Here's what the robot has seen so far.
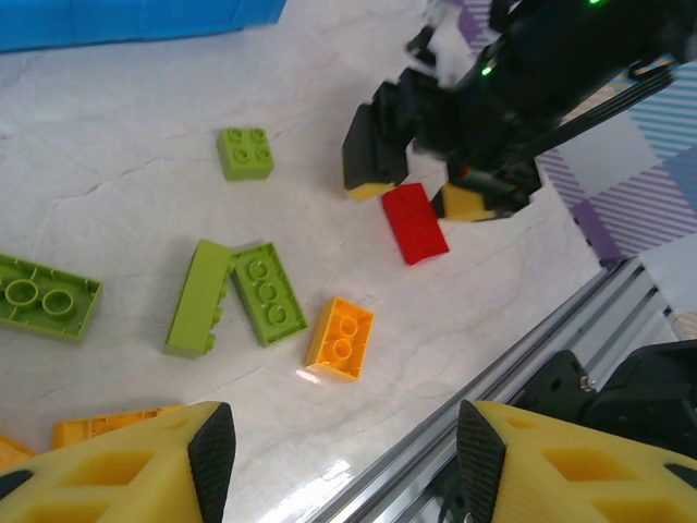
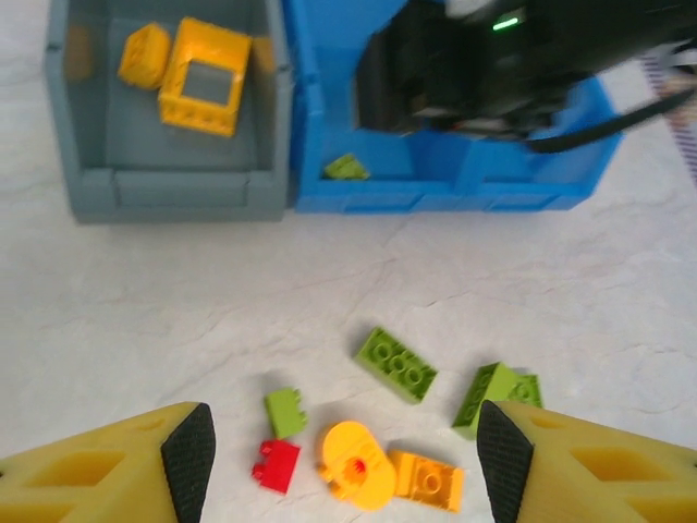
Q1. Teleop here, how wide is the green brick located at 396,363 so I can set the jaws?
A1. About 3.4 centimeters

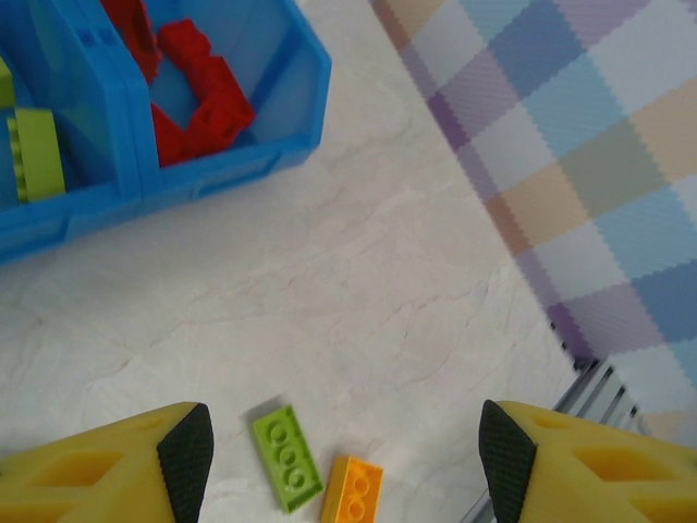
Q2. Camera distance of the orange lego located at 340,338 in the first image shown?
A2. About 28.3 centimeters

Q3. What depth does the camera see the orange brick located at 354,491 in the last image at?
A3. About 29.7 centimeters

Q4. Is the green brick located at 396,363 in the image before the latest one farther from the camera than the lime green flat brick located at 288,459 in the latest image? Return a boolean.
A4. True

